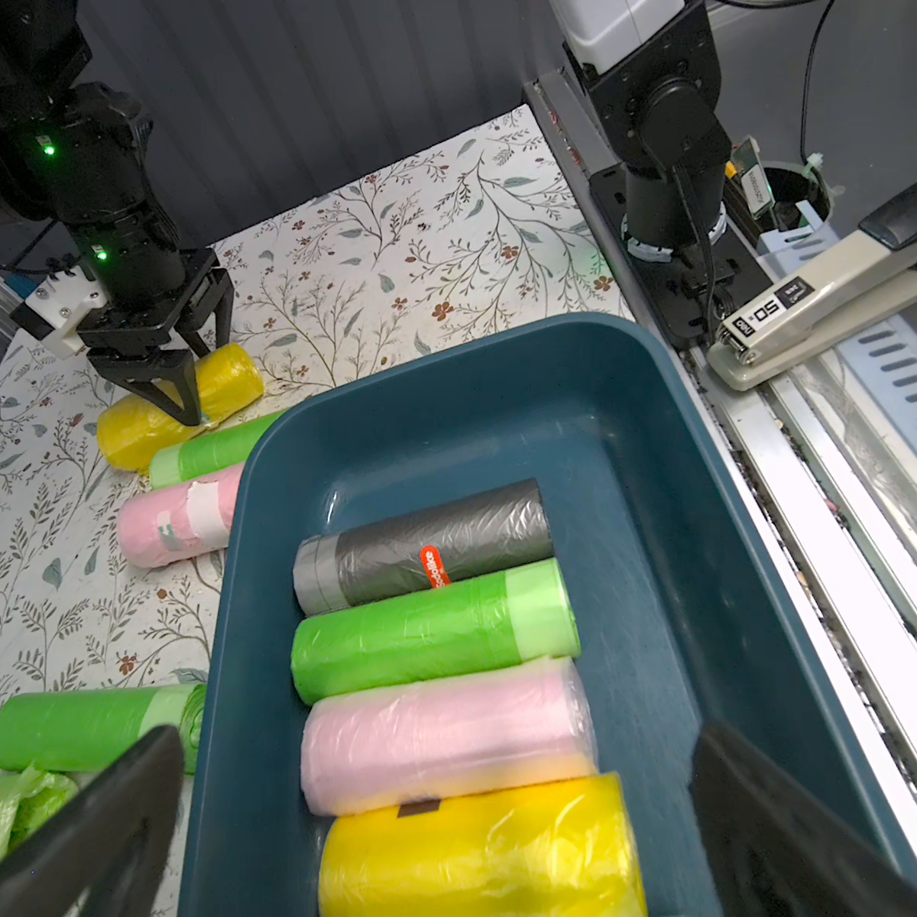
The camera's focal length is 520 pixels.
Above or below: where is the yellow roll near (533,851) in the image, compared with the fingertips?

Below.

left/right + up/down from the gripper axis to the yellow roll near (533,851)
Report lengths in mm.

Right: 37 mm, down: 120 mm.

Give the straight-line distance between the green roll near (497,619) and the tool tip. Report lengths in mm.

Approximately 152 mm.

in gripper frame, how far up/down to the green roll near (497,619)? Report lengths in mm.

Down: 86 mm.

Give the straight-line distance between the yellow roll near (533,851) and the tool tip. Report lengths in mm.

Approximately 133 mm.

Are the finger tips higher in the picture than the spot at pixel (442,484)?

No.

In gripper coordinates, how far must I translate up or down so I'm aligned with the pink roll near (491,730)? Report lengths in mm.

Down: 101 mm.

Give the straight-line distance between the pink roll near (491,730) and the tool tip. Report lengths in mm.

Approximately 130 mm.

